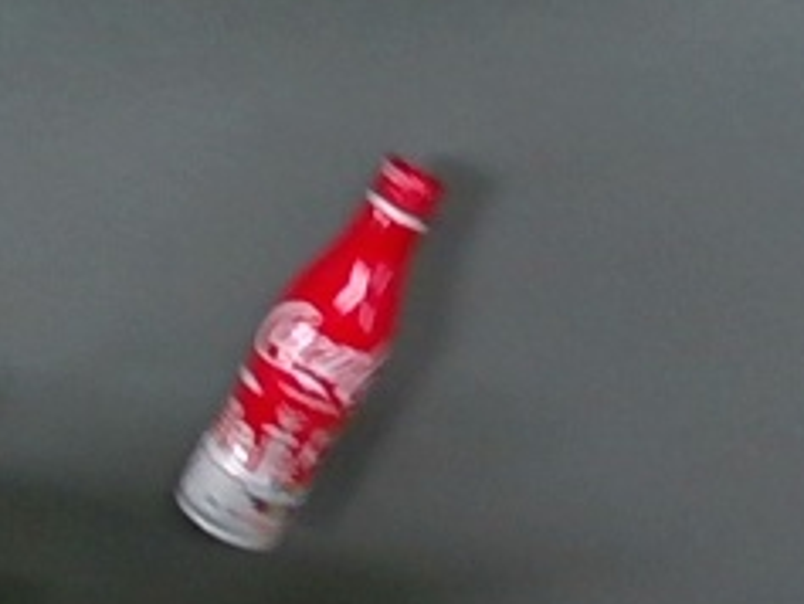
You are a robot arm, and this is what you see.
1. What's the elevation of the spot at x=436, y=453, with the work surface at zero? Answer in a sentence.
It's 0.0 centimetres up.
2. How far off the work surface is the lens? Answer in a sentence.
The camera is at 57.5 centimetres.
